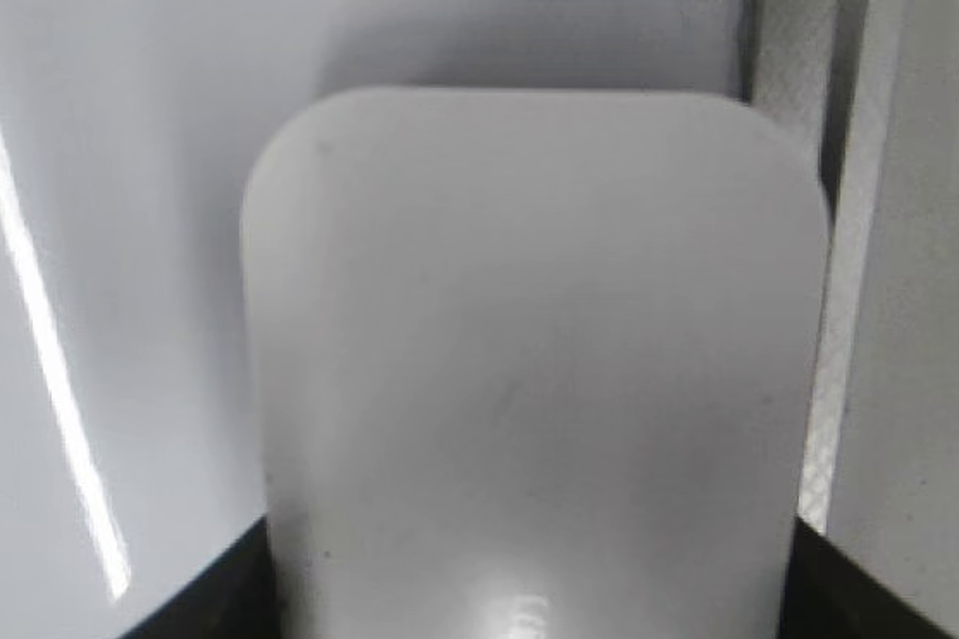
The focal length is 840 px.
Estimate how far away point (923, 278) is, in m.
0.13
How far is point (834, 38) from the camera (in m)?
0.11
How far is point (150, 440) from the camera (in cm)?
14.2
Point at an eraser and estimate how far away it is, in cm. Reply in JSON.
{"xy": [538, 433], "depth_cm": 9.1}
